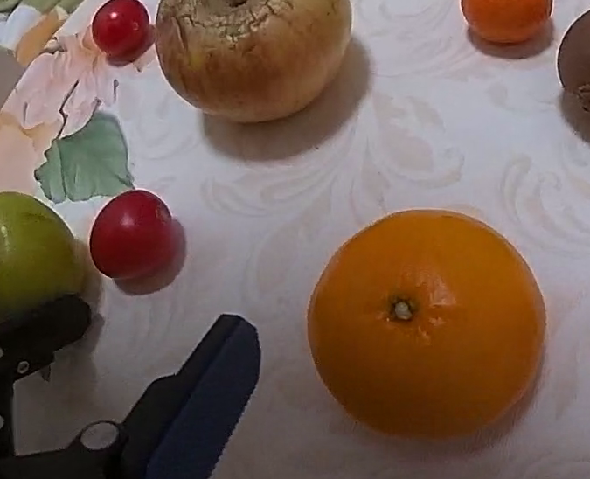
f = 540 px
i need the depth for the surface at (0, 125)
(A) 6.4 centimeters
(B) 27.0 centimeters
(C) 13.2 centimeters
(B)
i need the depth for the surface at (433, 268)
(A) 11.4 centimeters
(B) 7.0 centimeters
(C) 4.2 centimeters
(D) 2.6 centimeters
(A)
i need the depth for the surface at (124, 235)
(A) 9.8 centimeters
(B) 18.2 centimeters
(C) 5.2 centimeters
(B)
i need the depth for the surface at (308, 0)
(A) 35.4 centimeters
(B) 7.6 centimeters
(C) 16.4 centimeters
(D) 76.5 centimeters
(C)
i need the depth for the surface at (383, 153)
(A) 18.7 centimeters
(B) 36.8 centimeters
(A)
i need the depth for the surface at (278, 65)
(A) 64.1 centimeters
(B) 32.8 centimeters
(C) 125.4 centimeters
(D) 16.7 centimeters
(D)
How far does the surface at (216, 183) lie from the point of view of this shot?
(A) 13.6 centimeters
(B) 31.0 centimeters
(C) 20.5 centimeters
(C)
